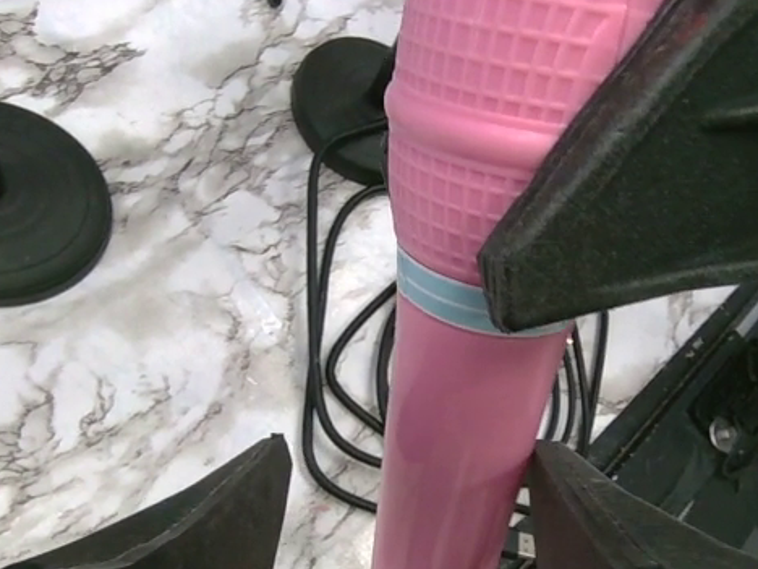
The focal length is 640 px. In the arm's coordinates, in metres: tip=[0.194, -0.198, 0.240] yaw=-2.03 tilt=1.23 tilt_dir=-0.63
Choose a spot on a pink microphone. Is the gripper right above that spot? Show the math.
Pink microphone: pixel (502, 59)
Where the gripper would land: (412, 455)
Gap right in the image ≈ -0.022 m, ignoring height (the point only appears right of the landing spot because of the viewpoint)
Gap up in the image ≈ 0.037 m
Image right, in the arm's axes = (cos(yaw), sin(yaw)) = (cos(-2.03), sin(-2.03)) = (-0.443, -0.896)
Image up, in the arm's axes = (-sin(yaw), cos(yaw)) = (0.896, -0.443)
Move = gap right × image right + gap up × image up = -0.022 × (-0.443, -0.896) + 0.037 × (0.896, -0.443) = (0.043, 0.003) m
Target = tip + move = (0.194, -0.198) + (0.043, 0.003) = (0.237, -0.195) m
Distance to move = √(0.043² + 0.003²) = 0.043 m
Lined up (within 0.02 m)? 0.043 ≥ 0.02, so no
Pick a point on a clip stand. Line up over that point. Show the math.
Clip stand: pixel (12, 196)
Where the gripper would land: (412, 455)
Gap right in the image ≈ -0.135 m
Gap up in the image ≈ 0.155 m
Image right, in the arm's axes = (cos(yaw), sin(yaw)) = (cos(-2.03), sin(-2.03)) = (-0.443, -0.896)
Image up, in the arm's axes = (-sin(yaw), cos(yaw)) = (0.896, -0.443)
Move = gap right × image right + gap up × image up = -0.135 × (-0.443, -0.896) + 0.155 × (0.896, -0.443) = (0.199, 0.052) m
Target = tip + move = (0.194, -0.198) + (0.199, 0.052) = (0.393, -0.146) m
Distance to move = √(0.199² + 0.052²) = 0.206 m
Lined up already (within 0.02 m)? 0.206 ≥ 0.02, so no
